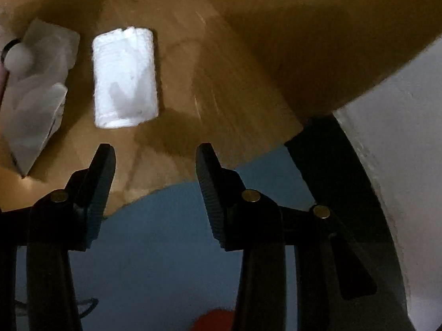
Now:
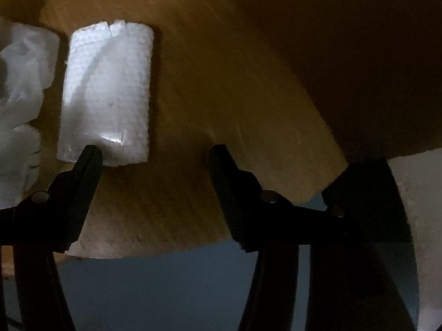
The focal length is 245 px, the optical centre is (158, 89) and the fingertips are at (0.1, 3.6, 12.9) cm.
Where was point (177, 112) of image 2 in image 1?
[174, 89]
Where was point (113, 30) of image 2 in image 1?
[126, 33]
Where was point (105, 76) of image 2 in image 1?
[120, 66]
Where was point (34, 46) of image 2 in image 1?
[62, 40]
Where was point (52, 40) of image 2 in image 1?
[74, 37]
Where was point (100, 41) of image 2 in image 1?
[116, 41]
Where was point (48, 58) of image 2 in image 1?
[72, 49]
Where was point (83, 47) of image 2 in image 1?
[104, 46]
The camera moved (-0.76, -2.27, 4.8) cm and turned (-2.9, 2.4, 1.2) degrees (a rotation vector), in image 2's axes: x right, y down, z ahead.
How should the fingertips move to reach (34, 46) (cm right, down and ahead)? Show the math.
In image 1: (62, 40)
Lens distortion: too large to triangulate
Depth by eye ≈ 12.7 cm
Right of the camera ≈ -7.1 cm
Down from the camera ≈ -2.5 cm
Offset = (right, down, depth) - fingertips = (-7.1, -2.5, 12.7) - (0.1, 3.6, 12.9) = (-7.2, -6.1, -0.2) cm
Between the fingers? no
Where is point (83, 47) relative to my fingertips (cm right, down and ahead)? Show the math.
In image 1: (104, 46)
Lens distortion: too large to triangulate
Depth by eye ≈ 12.6 cm
Right of the camera = (x - centre x) * depth / focal length = (83 - 158) * 12.6 / 245 = -3.9 cm
Down from the camera = (y - centre y) * depth / focal length = (47 - 89) * 12.6 / 245 = -2.2 cm
Offset = (right, down, depth) - fingertips = (-3.9, -2.2, 12.6) - (0.1, 3.6, 12.9) = (-4.0, -5.8, -0.3) cm
Between the fingers? no
